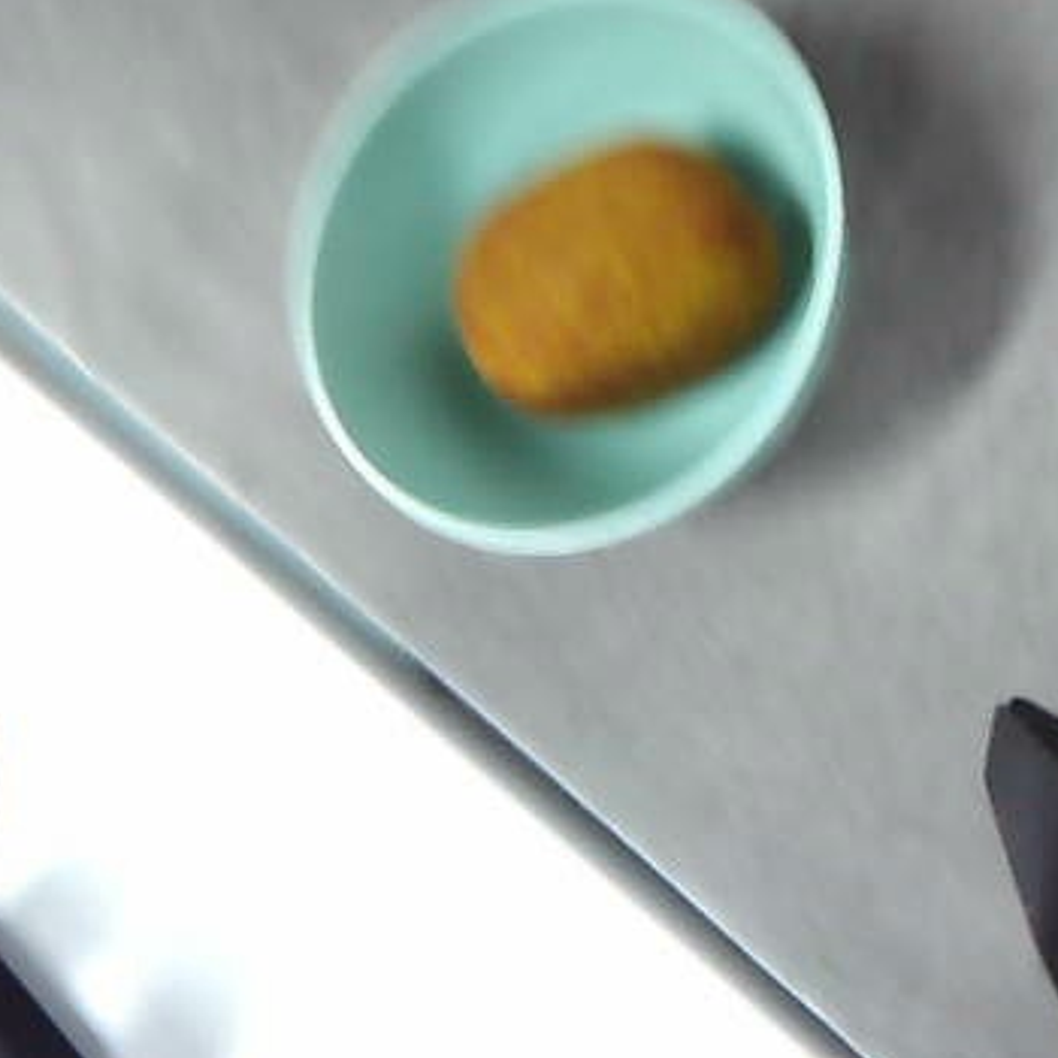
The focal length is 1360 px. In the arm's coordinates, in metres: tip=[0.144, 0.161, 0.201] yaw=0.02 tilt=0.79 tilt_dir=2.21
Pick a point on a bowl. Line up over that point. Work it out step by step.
Bowl: at (560, 58)
Where the gripper would land: (937, 763)
Error right in the picture ≈ -0.061 m
Error up in the picture ≈ 0.151 m
Picture right, in the arm's axes = (cos(yaw), sin(yaw)) = (cos(0.02), sin(0.02)) = (1.000, 0.020)
Picture up, in the arm's axes = (-sin(yaw), cos(yaw)) = (-0.020, 1.000)
Move = error right × picture right + error up × picture up = -0.061 × (1.000, 0.020) + 0.151 × (-0.020, 1.000) = (-0.064, 0.150) m
Goal = tip + move = (0.144, 0.161) + (-0.064, 0.150) = (0.080, 0.311) m
Distance to move = √((-0.064)² + 0.150²) = 0.163 m
Lined up to begin with (within 0.02 m)? 0.163 ≥ 0.02, so no
